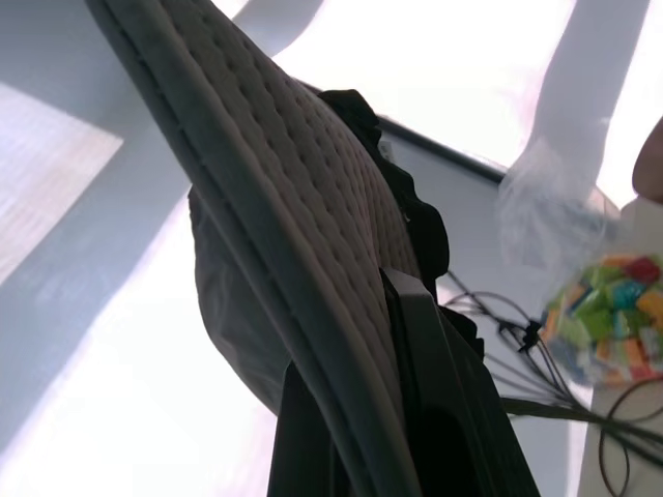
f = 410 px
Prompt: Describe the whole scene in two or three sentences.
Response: A grey quilted fabric item with a thick stitched edge is held up close to the camera by a black gripper. Behind it is a pale surface with bright light and grey shadows. On the right are dark cables and a clear plastic bag full of colorful pieces.

Prompt: please estimate depth for the point at <280, 207>
Response: approx. 2.4 inches

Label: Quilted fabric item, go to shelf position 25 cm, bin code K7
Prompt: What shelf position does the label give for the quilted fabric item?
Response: 25 cm

Prompt: How far from the camera would you say the spot at pixel <257, 183> is?
Response: approx. 2.4 inches

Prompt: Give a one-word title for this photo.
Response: Grasp

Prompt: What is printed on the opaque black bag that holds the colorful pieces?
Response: The bag is clear plastic, not black.

